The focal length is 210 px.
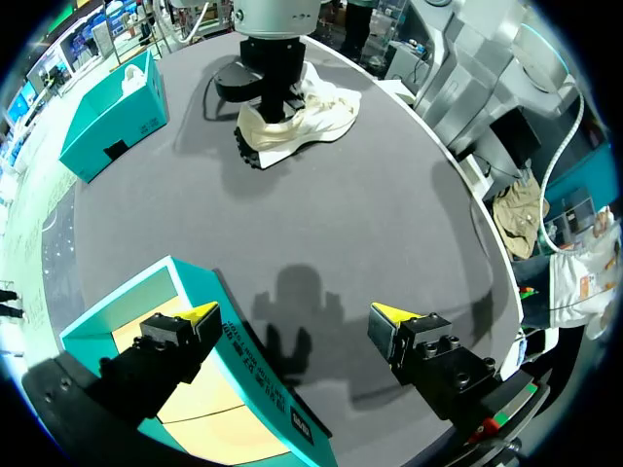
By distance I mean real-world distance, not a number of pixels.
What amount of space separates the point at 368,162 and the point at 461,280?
0.327 metres

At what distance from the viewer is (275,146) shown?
334 mm

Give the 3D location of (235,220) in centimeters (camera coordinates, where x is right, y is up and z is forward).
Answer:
(-11.6, 2.1, 32.9)

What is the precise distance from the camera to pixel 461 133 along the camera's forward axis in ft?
1.940

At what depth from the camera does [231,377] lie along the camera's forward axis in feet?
0.470

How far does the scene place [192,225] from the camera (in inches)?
12.51

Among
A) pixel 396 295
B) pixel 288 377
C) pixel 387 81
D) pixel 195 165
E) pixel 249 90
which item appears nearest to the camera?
pixel 249 90

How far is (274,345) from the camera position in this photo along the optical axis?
27.9 centimetres

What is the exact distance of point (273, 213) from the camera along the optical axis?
339 mm

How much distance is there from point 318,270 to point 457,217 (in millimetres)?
352

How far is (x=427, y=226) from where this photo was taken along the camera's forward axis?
36.6cm

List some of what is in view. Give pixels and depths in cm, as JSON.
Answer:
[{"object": "shoe", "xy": [302, 121], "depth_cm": 30.4}, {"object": "shoebox", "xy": [234, 359], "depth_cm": 17.3}]

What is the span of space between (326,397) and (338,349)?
0.092 m

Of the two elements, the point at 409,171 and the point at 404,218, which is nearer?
the point at 404,218

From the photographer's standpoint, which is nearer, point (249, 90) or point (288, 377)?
point (249, 90)

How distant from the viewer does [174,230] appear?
1.022 ft

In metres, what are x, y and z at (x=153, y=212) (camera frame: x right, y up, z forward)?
(-0.290, 0.039, 0.315)

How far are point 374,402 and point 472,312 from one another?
0.947 feet
